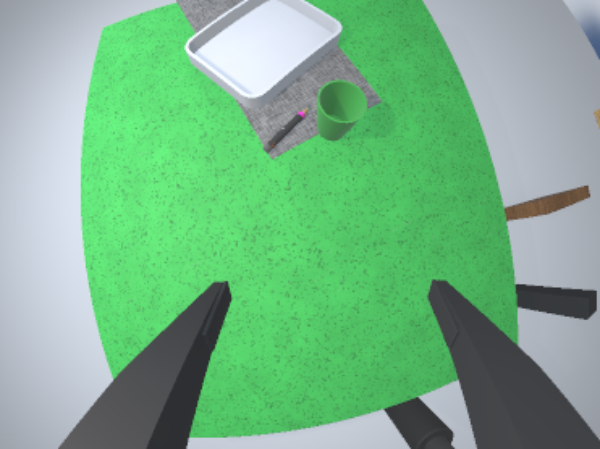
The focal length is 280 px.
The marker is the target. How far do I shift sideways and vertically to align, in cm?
6.1 centimetres to the left, 0.8 centimetres up
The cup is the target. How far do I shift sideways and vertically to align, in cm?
2.9 centimetres to the right, 4.8 centimetres up
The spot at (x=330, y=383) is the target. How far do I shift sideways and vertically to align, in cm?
2.0 centimetres to the right, 35.6 centimetres down
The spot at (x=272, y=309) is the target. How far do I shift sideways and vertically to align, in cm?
7.5 centimetres to the left, 23.7 centimetres down
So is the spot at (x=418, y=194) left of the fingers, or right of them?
right
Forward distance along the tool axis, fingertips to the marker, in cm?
36.2 centimetres
